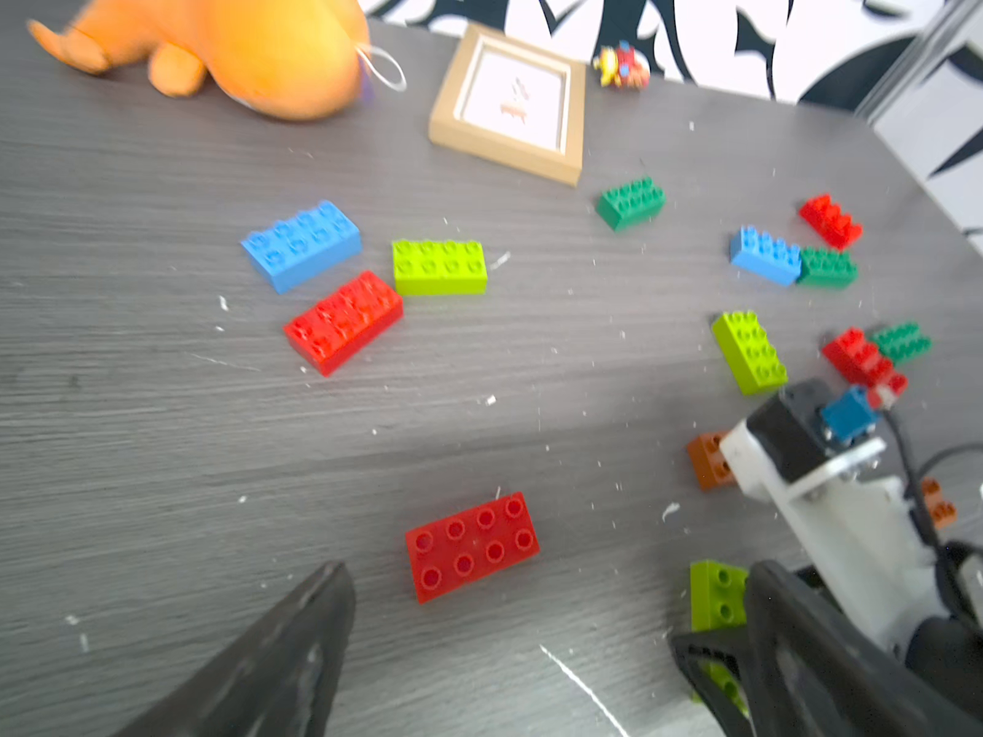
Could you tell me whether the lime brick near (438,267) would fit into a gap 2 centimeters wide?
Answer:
no
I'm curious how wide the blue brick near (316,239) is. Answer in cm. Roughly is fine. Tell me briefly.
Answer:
My estimate is 4 centimeters.
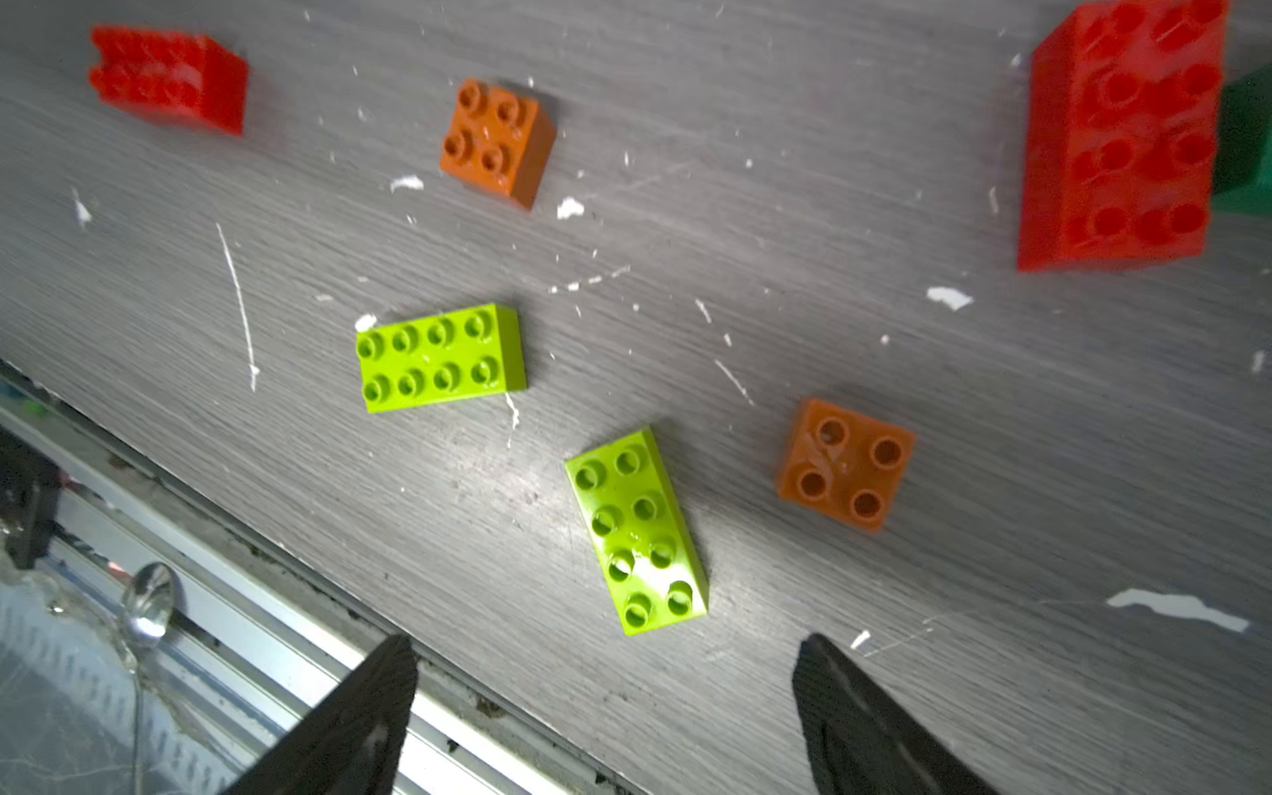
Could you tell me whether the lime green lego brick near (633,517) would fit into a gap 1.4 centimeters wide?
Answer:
no
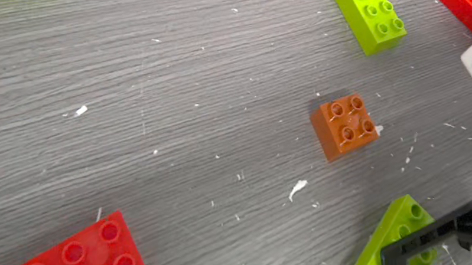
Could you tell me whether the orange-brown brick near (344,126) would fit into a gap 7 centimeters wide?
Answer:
yes
